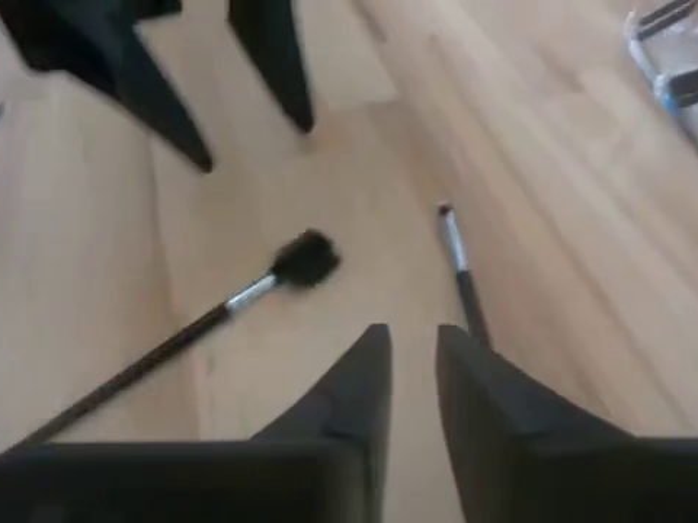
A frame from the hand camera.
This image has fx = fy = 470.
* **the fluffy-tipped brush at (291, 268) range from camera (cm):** 19.7
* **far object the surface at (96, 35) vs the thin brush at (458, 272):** thin brush at (458, 272)
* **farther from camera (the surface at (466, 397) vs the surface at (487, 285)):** surface at (487, 285)
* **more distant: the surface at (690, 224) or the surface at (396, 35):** surface at (396, 35)
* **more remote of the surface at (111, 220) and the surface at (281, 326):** surface at (111, 220)
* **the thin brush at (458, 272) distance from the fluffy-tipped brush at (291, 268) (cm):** 6.9
